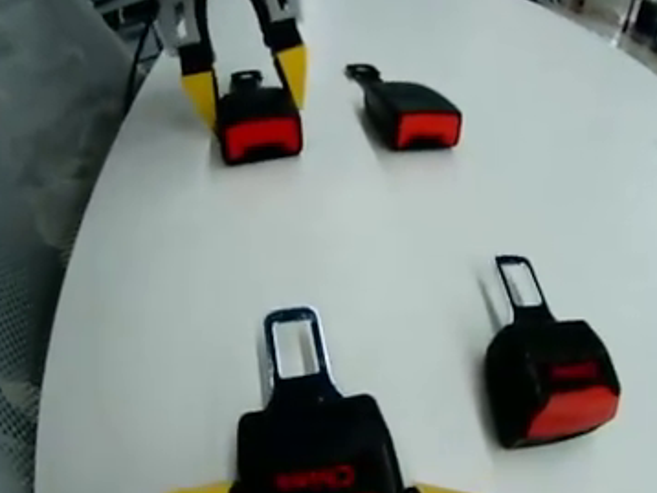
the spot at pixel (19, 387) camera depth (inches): 5.1
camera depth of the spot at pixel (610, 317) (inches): 6.6
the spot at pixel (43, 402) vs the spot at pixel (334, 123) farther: spot at pixel (334, 123)
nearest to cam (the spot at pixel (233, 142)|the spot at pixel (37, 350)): spot at pixel (37, 350)
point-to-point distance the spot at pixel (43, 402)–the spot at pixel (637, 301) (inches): 12.5
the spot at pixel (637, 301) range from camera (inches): 6.9
